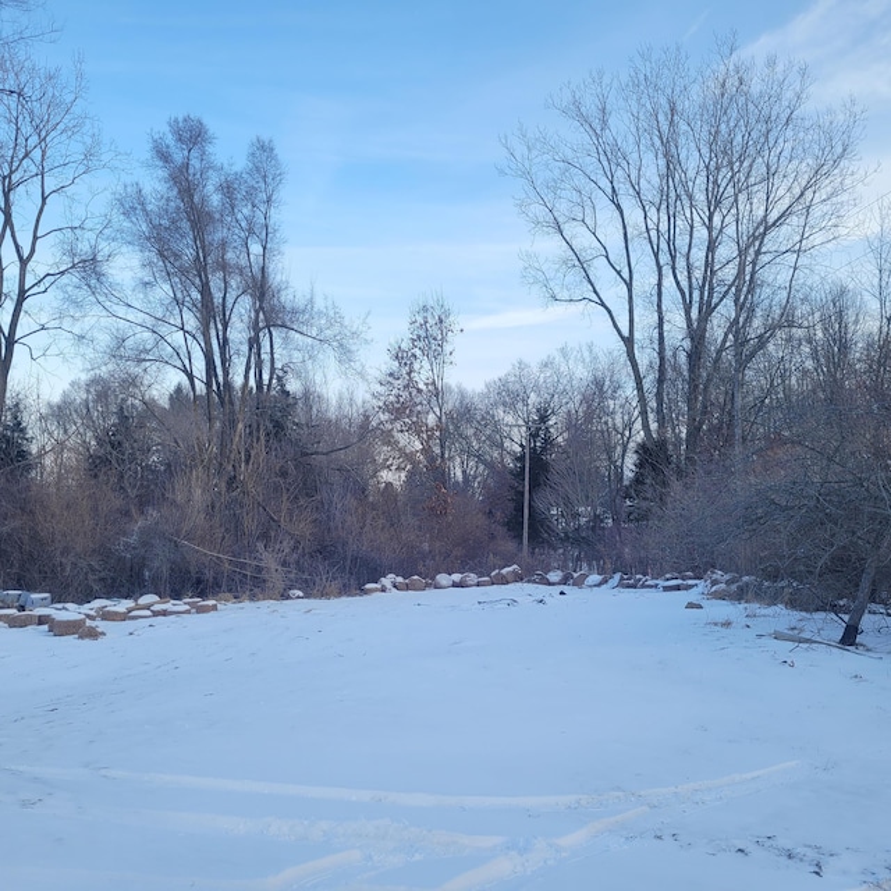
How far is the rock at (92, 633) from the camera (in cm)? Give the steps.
Edge pixels: (77, 634), (105, 635)
Real span ≈ 38.8 cm
Span in the image = √((105 − 77)² + (635 − 634)²) = 28 px
Focal length ≈ 860 px
Depth = focal length × real span ÷ span in the image = 860 × 38.8 ÷ 28 = 1191.7 cm
